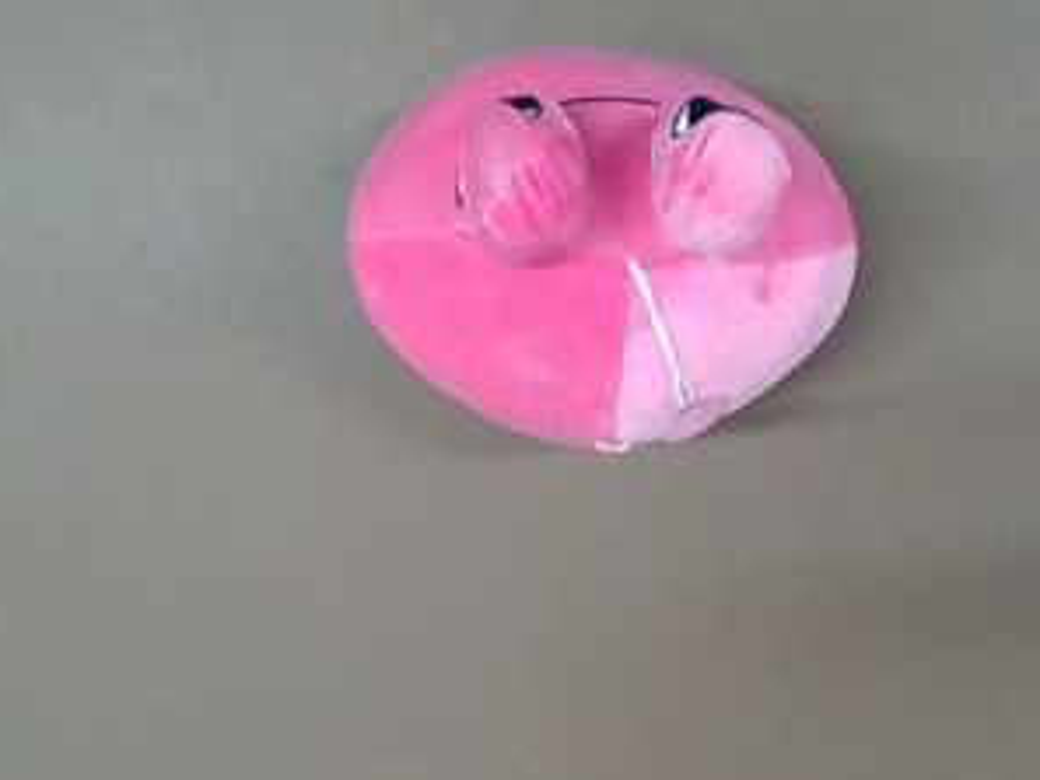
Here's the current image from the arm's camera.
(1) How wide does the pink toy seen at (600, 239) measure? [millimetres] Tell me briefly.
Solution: 179mm
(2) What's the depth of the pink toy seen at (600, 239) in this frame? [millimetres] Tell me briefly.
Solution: Maybe 448mm.
